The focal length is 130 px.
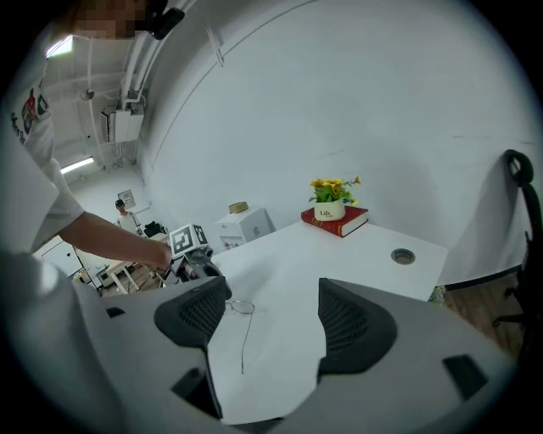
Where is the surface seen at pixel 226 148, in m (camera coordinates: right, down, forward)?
(-0.368, -0.572, 0.985)

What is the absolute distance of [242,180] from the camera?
102.5 cm

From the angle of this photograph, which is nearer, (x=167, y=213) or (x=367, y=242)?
(x=367, y=242)

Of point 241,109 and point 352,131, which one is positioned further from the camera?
point 241,109

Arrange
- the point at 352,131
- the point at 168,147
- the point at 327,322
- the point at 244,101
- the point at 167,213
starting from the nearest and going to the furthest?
1. the point at 327,322
2. the point at 352,131
3. the point at 244,101
4. the point at 168,147
5. the point at 167,213

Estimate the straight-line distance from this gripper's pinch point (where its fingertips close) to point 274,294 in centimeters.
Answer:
24.8

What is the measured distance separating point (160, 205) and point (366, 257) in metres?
4.082

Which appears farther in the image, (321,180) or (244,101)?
(244,101)

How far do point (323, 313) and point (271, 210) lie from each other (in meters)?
0.914

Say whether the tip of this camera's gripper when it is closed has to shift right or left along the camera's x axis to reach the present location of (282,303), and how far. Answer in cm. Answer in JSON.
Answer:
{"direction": "right", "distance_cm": 3.9}

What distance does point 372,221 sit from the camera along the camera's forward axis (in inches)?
24.61

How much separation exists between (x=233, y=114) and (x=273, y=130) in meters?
0.395

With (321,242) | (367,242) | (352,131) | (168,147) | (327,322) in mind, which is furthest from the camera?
(168,147)

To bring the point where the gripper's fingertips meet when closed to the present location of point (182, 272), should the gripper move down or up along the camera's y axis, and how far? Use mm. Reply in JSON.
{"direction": "down", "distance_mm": 80}

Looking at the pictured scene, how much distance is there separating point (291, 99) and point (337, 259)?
0.848m

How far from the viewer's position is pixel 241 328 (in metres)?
0.228

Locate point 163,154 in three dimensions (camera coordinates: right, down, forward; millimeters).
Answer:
(-1871, -1083, 1747)

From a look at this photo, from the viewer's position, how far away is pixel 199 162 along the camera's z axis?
124.6cm

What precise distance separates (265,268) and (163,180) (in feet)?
9.320

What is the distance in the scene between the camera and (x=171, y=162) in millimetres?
1638

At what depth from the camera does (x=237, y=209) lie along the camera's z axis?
902 mm

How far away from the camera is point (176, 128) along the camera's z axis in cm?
128.4

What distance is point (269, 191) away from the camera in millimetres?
930

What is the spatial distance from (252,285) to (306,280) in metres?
0.159

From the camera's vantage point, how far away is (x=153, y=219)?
392.0cm

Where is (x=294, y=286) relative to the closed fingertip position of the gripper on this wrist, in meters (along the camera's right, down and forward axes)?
(0.074, 0.134, 0.201)

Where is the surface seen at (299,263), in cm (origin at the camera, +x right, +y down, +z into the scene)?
(9.5, 15.1, 38.9)
